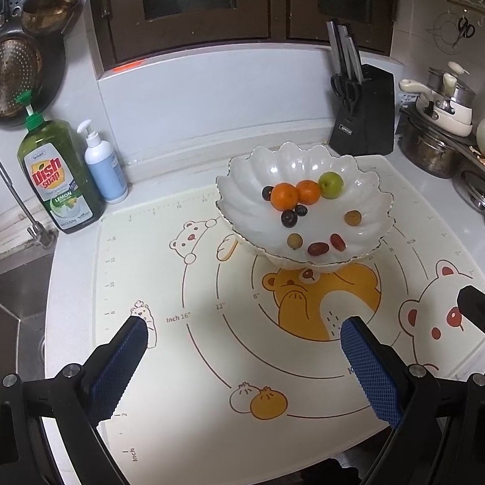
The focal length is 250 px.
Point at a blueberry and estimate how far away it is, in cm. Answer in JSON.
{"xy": [288, 217], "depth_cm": 38.3}
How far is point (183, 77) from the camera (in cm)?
39.0
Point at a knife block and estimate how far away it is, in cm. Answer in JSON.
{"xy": [364, 132], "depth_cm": 47.9}
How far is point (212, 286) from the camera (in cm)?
34.7
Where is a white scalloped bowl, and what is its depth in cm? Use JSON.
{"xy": [252, 217], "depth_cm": 41.1}
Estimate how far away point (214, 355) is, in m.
0.286
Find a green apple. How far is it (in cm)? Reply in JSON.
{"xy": [329, 182], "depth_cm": 41.1}
